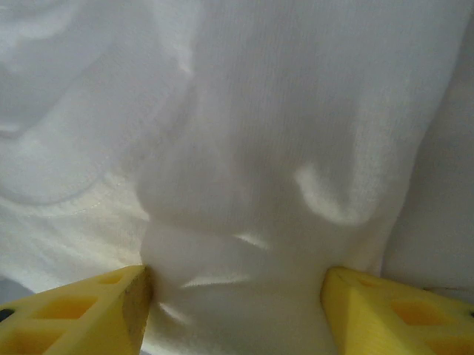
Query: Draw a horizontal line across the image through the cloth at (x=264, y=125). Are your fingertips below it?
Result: Yes.
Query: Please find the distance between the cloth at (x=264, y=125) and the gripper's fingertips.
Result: About 0.050 m from the cloth at (x=264, y=125).
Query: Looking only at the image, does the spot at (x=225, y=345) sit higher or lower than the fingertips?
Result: In the image, the spot at (x=225, y=345) appears lower than the fingertips.
